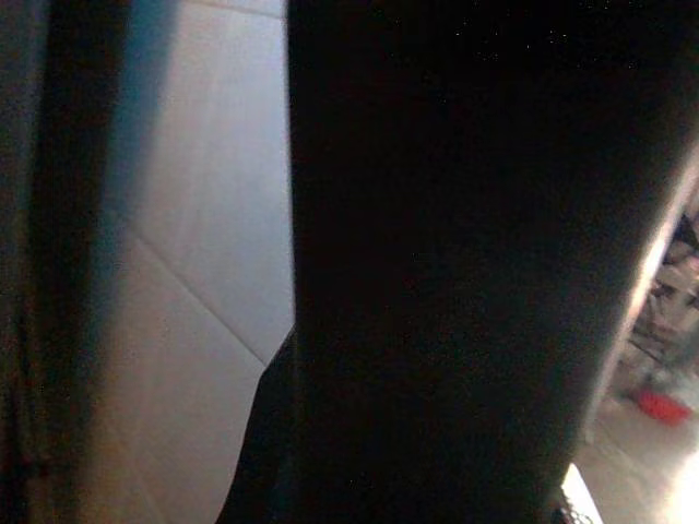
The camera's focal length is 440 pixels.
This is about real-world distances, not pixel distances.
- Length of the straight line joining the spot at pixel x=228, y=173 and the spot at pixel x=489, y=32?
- I'd say 301 millimeters.
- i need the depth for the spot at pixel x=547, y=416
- Depth: 63 millimeters.
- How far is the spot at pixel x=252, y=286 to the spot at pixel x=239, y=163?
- Best guess: 89 millimeters.
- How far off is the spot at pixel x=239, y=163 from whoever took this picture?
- About 320 millimeters from the camera.
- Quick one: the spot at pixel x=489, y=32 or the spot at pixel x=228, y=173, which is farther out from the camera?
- The spot at pixel x=228, y=173 is further away.
